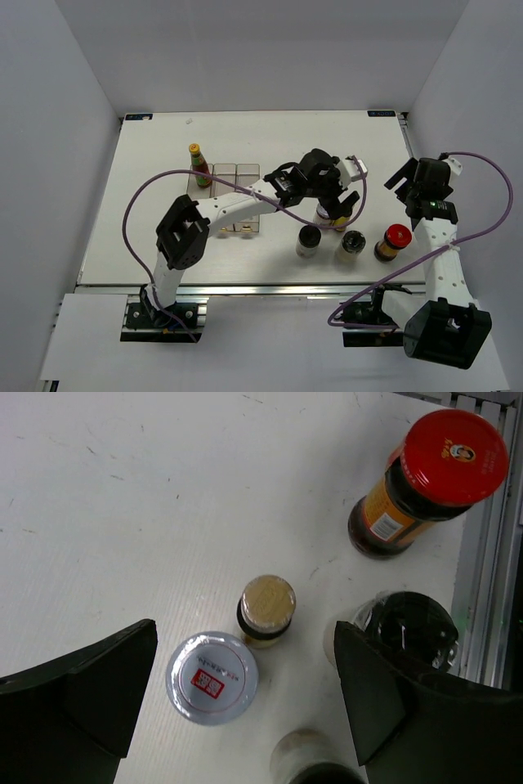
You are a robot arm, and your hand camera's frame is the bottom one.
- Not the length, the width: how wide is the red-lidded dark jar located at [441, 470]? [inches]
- About 2.3 inches
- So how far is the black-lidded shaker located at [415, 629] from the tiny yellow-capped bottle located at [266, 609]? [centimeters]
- About 10.4 centimeters
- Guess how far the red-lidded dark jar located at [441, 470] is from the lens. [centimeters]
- About 19.8 centimeters
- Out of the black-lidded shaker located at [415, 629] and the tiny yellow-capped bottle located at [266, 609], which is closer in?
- The tiny yellow-capped bottle
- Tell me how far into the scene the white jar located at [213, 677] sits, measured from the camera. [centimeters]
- About 21.0 centimeters
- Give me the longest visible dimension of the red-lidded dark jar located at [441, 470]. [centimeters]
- About 13.4 centimeters
